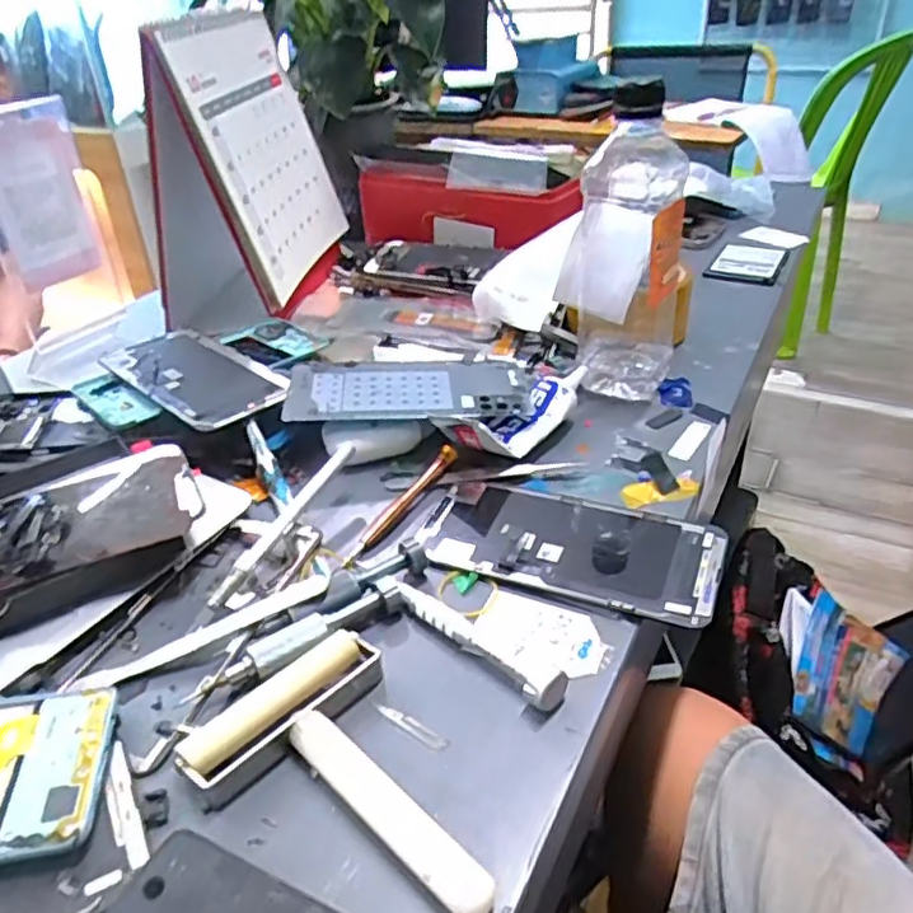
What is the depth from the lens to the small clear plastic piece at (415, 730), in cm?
30.2
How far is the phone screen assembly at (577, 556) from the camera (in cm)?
38.0
